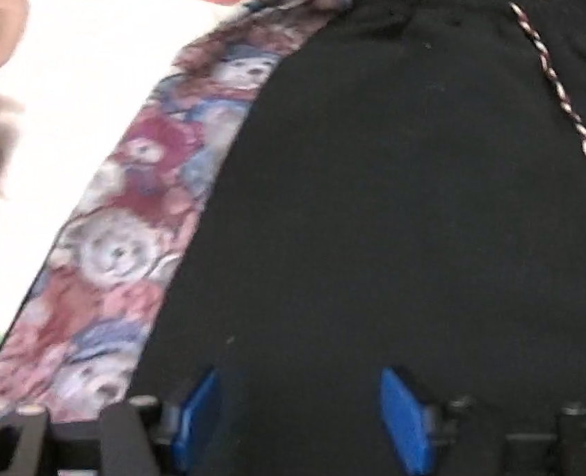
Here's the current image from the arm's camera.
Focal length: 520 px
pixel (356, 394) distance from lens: 0.172 m.
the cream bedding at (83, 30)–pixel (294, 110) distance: 0.154 m.
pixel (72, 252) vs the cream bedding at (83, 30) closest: Pixel (72, 252).
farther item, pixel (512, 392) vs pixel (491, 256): Pixel (491, 256).
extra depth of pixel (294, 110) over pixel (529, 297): 0.055 m.
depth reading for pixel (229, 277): 0.202 m.
